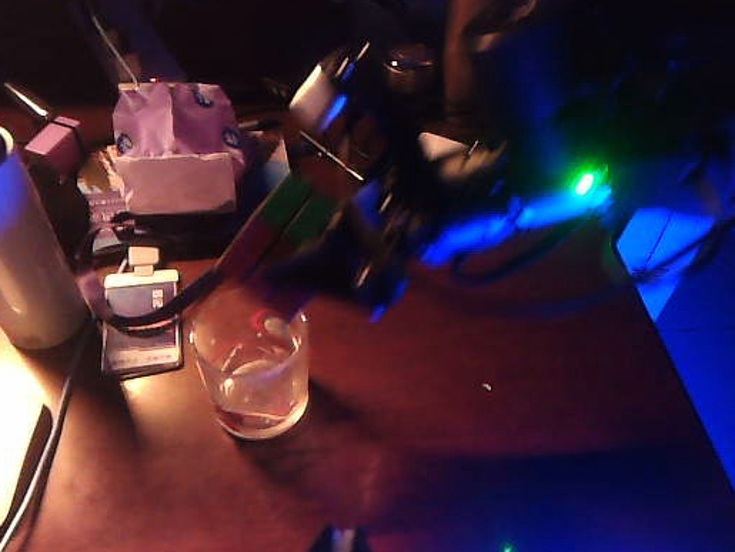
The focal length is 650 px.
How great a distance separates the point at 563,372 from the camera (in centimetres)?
54.7

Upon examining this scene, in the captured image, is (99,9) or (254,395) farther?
(99,9)

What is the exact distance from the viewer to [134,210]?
612 millimetres

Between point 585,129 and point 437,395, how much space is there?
0.931 ft

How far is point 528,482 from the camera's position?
18.95 inches

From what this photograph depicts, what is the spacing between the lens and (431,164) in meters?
0.363

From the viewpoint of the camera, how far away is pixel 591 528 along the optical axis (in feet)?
1.507

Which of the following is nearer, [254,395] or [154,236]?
[254,395]

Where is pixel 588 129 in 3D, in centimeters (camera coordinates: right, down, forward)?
(10.6, -7.1, 30.6)

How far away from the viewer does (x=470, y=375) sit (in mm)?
542

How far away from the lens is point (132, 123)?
2.028 ft

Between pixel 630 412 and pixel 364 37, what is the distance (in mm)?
547

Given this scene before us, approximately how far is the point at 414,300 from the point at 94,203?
12.90 inches

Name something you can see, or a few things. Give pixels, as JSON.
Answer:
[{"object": "cup", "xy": [253, 364]}]

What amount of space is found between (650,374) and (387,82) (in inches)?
13.97

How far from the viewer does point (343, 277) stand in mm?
371

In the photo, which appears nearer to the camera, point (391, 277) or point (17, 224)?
point (391, 277)

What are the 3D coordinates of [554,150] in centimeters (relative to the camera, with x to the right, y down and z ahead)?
(9.2, -6.2, 31.5)
